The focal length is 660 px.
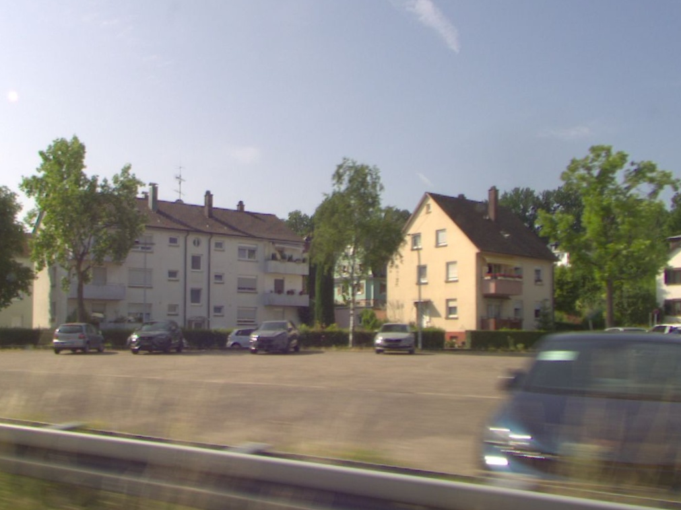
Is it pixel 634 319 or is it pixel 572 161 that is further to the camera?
pixel 634 319

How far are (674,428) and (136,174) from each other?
36670mm

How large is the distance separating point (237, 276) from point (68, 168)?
816 inches

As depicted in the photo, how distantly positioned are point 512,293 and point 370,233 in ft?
63.7

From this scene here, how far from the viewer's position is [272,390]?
49.2ft

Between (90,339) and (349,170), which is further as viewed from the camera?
(349,170)

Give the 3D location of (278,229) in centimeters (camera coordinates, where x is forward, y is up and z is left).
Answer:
(6223, 236, 591)

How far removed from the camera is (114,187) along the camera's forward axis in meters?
38.5

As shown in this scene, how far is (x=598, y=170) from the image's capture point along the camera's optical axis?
1598 inches

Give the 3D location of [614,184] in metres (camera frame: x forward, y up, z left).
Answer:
(40.09, 3.69, -14.91)

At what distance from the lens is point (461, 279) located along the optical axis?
52684mm

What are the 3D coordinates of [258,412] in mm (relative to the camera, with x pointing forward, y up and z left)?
(11791, -2744, 1485)

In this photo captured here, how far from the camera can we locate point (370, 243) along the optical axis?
3945cm

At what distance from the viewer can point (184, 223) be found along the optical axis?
179ft

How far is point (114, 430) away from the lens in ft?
32.3

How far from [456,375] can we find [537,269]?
38520 mm

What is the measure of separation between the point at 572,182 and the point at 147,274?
30.7m

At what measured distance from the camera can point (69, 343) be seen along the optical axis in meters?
29.5

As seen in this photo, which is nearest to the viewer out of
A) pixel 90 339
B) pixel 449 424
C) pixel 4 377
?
pixel 449 424

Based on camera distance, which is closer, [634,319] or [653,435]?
[653,435]

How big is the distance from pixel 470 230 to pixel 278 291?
16459 millimetres

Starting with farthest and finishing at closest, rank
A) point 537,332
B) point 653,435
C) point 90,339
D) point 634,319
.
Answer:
point 634,319
point 537,332
point 90,339
point 653,435

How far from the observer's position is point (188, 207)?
58580mm
